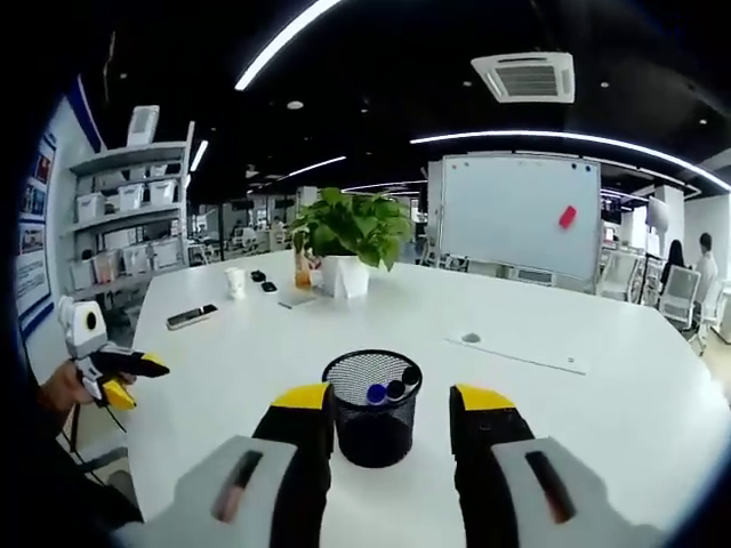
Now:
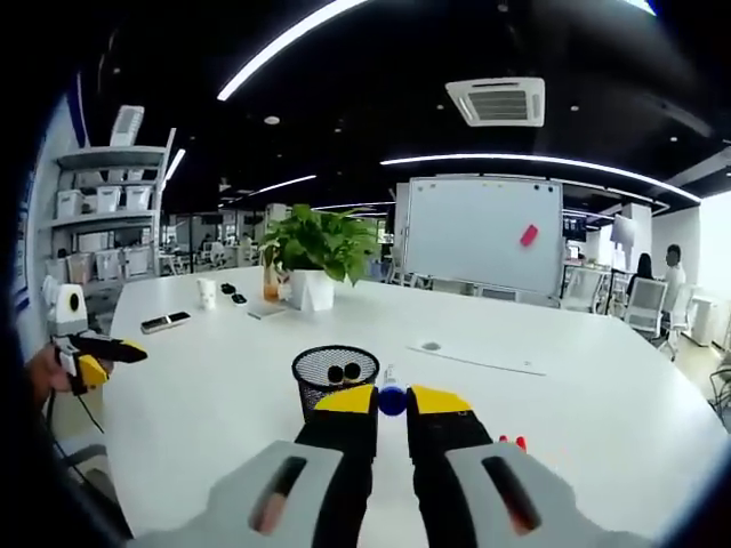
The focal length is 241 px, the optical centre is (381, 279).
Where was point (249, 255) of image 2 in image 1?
[281, 238]
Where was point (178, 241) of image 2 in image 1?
[208, 229]
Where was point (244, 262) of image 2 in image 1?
[277, 245]
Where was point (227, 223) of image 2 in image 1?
[258, 208]
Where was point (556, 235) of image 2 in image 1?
[595, 217]
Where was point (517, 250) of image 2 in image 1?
[555, 232]
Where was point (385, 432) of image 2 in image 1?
[421, 440]
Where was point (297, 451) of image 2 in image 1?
on the gripper
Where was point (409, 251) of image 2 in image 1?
[444, 231]
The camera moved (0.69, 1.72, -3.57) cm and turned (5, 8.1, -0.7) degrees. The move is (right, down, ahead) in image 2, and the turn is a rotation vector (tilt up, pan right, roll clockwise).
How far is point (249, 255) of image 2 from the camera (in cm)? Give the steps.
Match in image 1: (281, 238)
Lens distortion: too large to triangulate
Depth ~ 506.1 cm
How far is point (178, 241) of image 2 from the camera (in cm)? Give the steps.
Match in image 1: (208, 229)
Lens distortion: too large to triangulate
Depth ~ 373.6 cm
